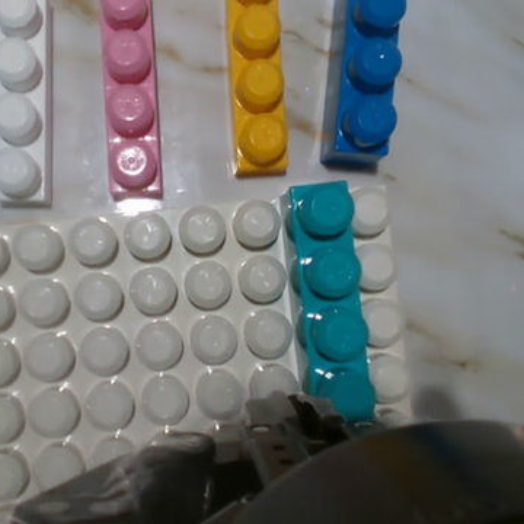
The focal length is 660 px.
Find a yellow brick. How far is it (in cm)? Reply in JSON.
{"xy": [258, 85], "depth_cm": 37.9}
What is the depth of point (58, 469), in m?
0.373
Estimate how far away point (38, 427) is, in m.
0.371
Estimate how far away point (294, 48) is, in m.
0.419
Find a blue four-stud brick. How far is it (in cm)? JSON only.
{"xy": [326, 271], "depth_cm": 33.5}
